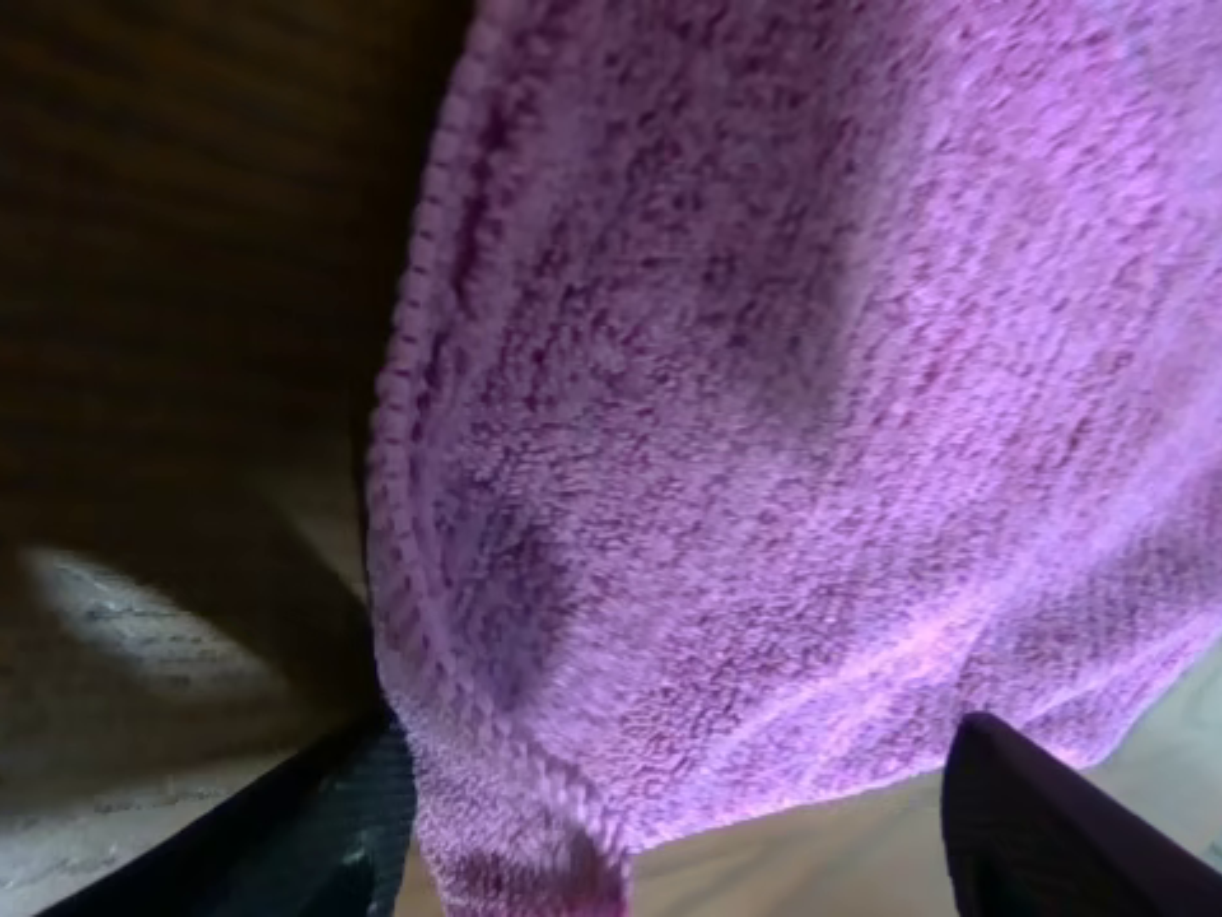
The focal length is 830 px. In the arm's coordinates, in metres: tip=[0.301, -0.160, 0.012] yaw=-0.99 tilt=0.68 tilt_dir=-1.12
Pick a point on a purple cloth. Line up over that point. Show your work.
Purple cloth: at (905, 284)
Spot straight below the gripper: (562, 649)
Gap right in the picture ≈ 0.061 m
Gap up in the picture ≈ 0.038 m
Picture right, in the arm's axes = (cos(yaw), sin(yaw)) = (cos(-0.99), sin(-0.99)) = (0.549, -0.836)
Picture up, in the arm's axes = (-sin(yaw), cos(yaw)) = (0.836, 0.549)
Move = gap right × picture right + gap up × picture up = 0.061 × (0.549, -0.836) + 0.038 × (0.836, 0.549) = (0.065, -0.030) m
New position = tip + move = (0.301, -0.160) + (0.065, -0.030) = (0.366, -0.190) m
Distance to move = √(0.065² + (-0.030)²) = 0.072 m
Lined up before moving (within 0.02 m)? 0.072 ≥ 0.02, so no
